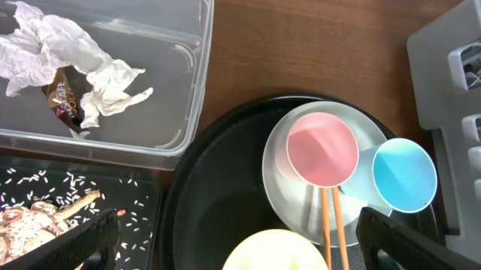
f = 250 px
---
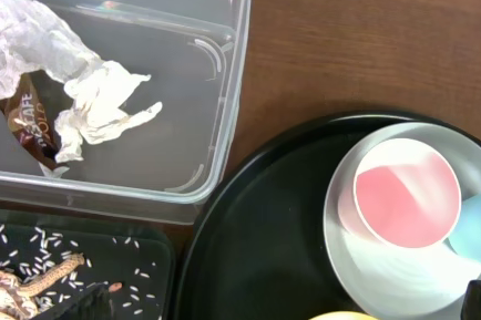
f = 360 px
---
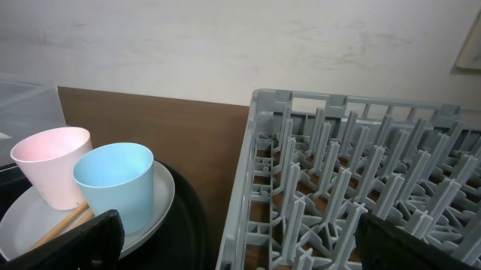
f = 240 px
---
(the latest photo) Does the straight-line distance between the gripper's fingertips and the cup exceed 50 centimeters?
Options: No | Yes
No
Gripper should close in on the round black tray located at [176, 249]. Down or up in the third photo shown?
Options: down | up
down
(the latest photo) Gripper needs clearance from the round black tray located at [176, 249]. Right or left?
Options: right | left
right
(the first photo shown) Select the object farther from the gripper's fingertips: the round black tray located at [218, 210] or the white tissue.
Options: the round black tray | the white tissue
the white tissue
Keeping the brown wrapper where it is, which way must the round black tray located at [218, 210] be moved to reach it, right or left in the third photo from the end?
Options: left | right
left
